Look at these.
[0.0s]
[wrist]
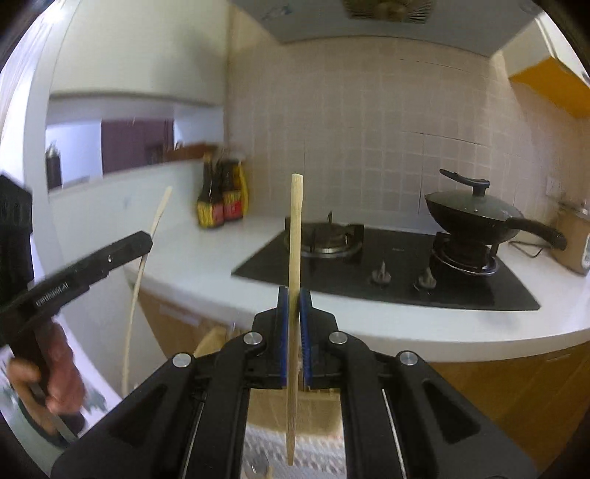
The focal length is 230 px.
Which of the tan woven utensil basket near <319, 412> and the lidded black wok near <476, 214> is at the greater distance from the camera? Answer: That would be the lidded black wok.
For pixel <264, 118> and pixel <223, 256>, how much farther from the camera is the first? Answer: Something like 9.8in.
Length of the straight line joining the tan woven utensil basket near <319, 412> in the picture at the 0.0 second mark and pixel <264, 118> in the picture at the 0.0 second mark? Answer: Best guess: 37.1in.
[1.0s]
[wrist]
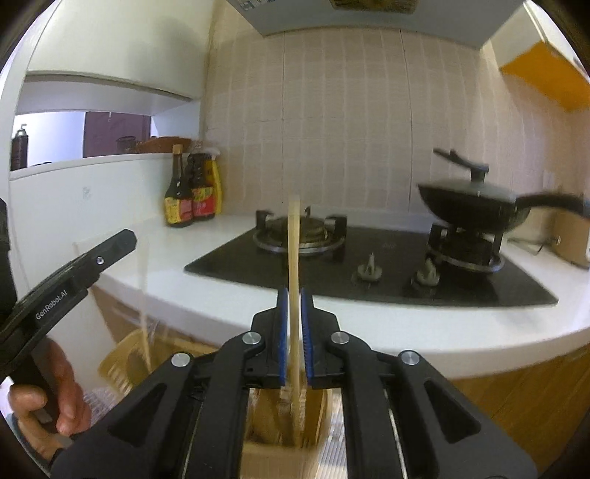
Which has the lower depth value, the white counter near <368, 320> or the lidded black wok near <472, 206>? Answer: The closer one is the white counter.
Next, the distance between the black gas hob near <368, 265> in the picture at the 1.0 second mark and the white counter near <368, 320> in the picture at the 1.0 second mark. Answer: Estimated: 4.1in.
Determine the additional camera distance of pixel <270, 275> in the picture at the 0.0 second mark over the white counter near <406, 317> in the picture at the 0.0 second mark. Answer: It's 5.7in deeper.
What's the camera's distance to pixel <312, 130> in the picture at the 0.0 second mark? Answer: Around 30.9in.
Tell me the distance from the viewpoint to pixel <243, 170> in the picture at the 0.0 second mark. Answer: Maybe 36.9in.
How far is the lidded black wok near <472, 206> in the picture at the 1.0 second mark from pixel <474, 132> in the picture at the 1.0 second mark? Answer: Close to 19.1in.
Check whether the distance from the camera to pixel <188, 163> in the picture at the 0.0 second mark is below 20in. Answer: Nope.
